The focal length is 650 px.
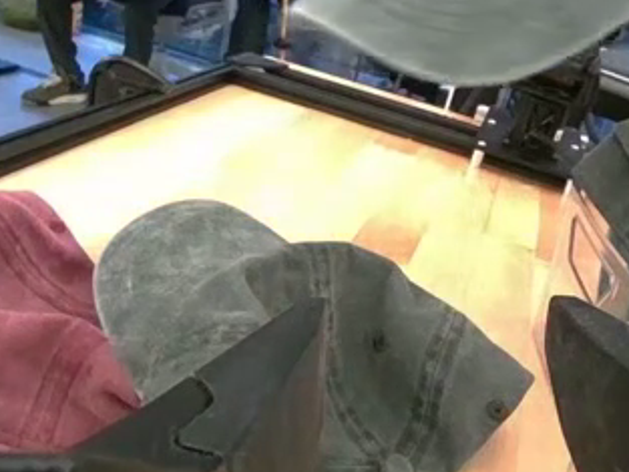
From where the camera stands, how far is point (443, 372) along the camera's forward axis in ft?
0.97

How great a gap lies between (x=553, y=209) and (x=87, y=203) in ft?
1.46

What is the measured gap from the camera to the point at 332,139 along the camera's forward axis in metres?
0.71

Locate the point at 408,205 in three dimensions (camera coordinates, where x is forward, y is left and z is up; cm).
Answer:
(59.0, -8.7, 2.8)

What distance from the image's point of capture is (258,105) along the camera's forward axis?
760 mm

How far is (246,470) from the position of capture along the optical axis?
0.204 feet

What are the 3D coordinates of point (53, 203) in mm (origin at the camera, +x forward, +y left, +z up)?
(467, 181, 23)

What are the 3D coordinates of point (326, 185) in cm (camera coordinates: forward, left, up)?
(59.0, -1.2, 4.6)

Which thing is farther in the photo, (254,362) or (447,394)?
(447,394)

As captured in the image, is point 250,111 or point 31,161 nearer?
point 31,161

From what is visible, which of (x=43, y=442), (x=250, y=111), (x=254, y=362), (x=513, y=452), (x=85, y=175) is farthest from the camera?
(x=250, y=111)

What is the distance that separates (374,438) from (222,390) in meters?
0.25

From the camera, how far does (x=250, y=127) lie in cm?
68.5

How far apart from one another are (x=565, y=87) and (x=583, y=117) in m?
0.04

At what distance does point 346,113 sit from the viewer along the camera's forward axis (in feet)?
2.53

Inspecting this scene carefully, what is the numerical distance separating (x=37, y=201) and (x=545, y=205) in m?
0.49

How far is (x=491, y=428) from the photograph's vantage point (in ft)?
0.99

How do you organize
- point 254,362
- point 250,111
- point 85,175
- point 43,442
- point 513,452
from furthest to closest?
point 250,111
point 85,175
point 513,452
point 43,442
point 254,362

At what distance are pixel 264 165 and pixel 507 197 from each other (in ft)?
0.83

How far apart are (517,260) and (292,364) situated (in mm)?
487

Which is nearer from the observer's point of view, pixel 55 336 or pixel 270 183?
pixel 55 336

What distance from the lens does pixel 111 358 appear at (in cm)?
27.8

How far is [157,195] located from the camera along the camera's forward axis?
0.51m
